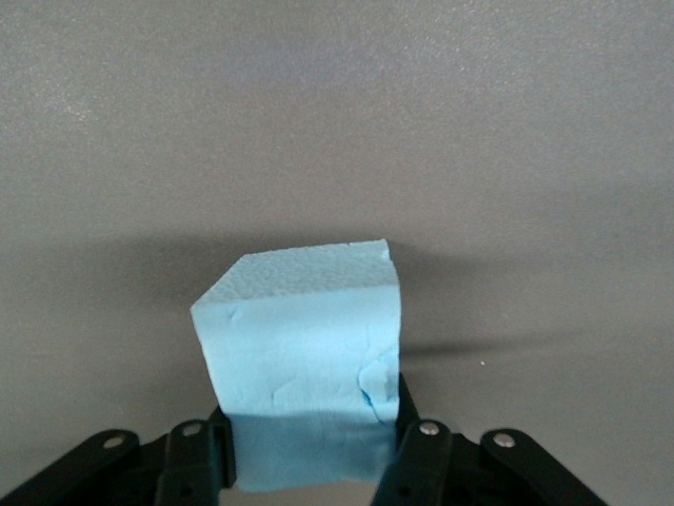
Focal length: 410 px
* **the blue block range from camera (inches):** 4
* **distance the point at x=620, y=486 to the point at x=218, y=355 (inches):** 8
